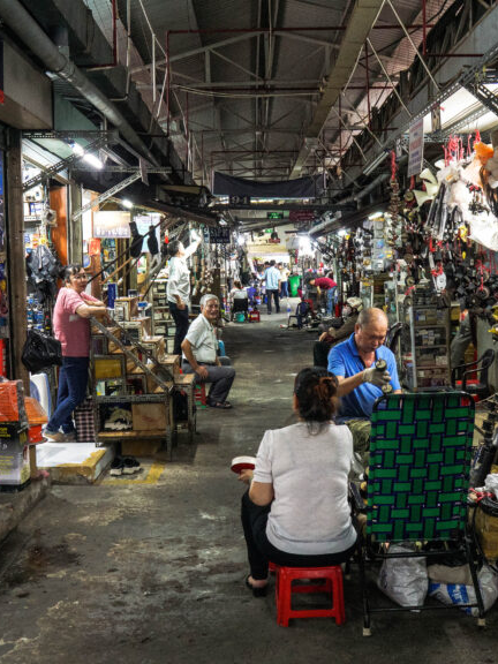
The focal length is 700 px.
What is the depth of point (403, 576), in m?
3.87
